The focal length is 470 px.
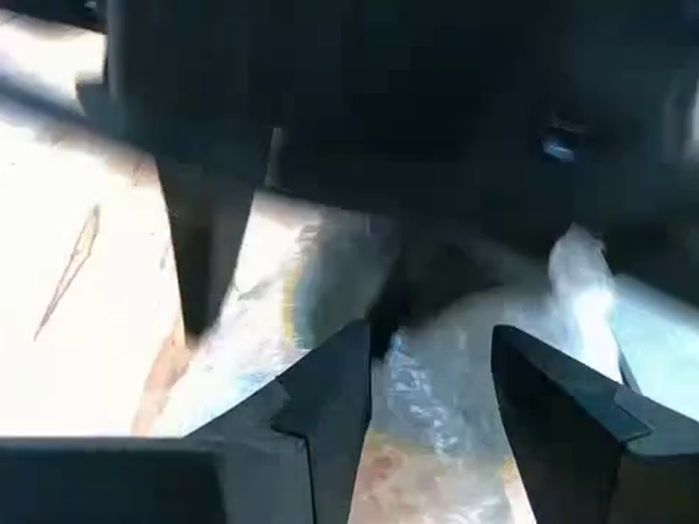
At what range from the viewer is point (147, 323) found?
0.204m

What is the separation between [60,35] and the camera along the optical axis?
0.353 m

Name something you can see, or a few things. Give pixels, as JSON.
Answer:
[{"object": "bubble wrap", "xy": [423, 401]}]

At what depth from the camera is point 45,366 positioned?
0.183m

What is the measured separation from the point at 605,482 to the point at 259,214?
226 millimetres

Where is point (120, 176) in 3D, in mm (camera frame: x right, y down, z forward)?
(-122, -46, 263)

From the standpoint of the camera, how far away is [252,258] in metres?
0.239

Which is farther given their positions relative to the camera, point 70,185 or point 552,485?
point 70,185

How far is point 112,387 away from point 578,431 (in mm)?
170

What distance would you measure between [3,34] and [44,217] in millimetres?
192

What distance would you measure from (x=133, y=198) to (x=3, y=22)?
0.685ft

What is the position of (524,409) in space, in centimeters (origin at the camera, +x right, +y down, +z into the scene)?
(3.2, 2.7, 8.4)

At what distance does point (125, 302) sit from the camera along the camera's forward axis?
210 mm

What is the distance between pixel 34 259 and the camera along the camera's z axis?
8.48 inches

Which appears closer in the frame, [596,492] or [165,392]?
[596,492]

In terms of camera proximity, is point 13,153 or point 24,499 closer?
point 24,499

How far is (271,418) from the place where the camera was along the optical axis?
0.064 m

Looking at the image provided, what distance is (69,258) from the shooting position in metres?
0.220
